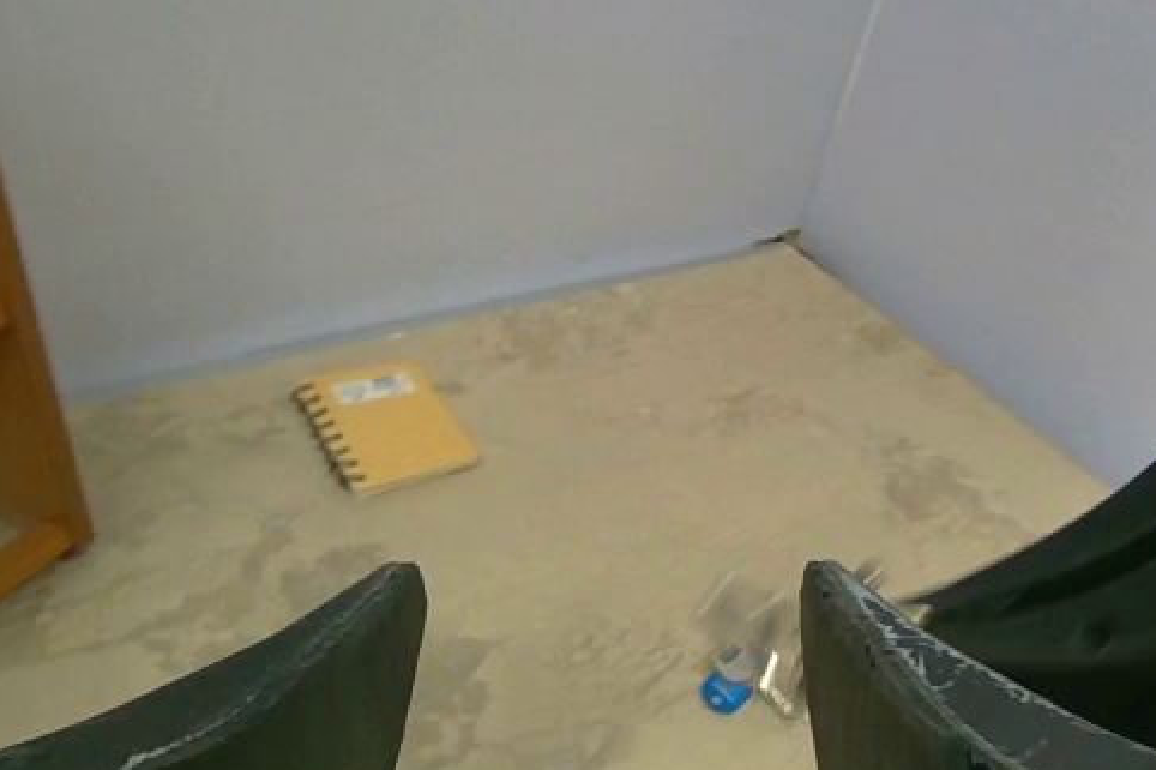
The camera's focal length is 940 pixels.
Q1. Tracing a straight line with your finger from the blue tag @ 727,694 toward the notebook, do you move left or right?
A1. Left

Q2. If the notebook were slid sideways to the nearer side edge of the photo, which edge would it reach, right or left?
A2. Left

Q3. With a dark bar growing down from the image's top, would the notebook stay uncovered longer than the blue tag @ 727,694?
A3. No

